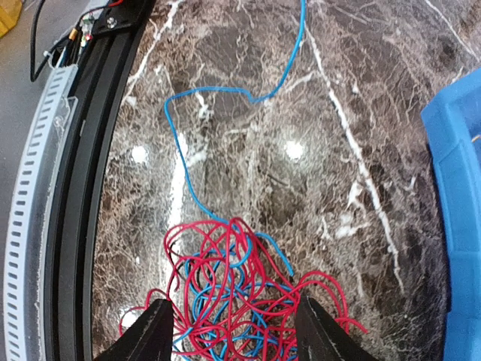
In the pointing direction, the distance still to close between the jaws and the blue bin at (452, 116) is 2.8 in.
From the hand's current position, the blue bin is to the right.
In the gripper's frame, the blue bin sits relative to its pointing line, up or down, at 2.8 in up.
